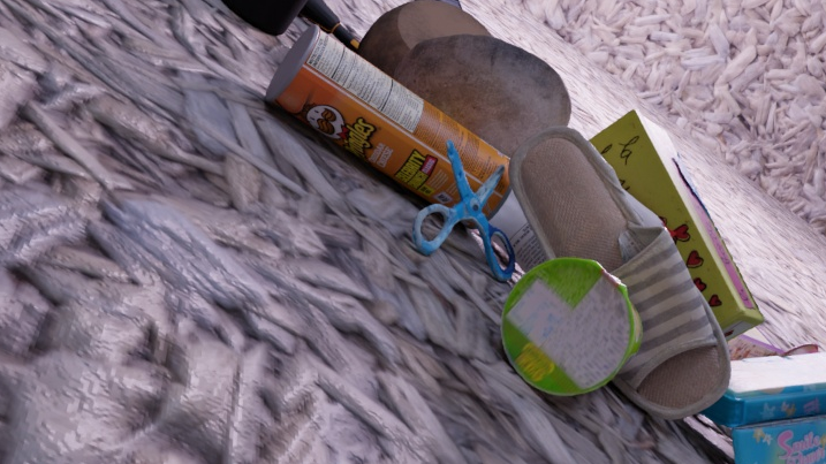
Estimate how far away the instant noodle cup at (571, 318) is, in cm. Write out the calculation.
Edge pixels: (501, 326), (641, 326)
Real size ≈ 10.6 cm
Size in pixels = 641 − 501 = 140 px
Focal length ≈ 1060 px
Depth = focal length × real size ÷ size in pixels = 1060 × 10.6 ÷ 140 = 80.3 cm
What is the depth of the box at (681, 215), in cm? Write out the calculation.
Edge pixels: (616, 119), (759, 325)
Real size ≈ 23.2 cm
Size in pixels = √((759 − 616)² + (325 − 119)²) = 251 px
Depth = focal length × real size ÷ size in pixels = 1060 × 23.2 ÷ 251 = 98.0 cm
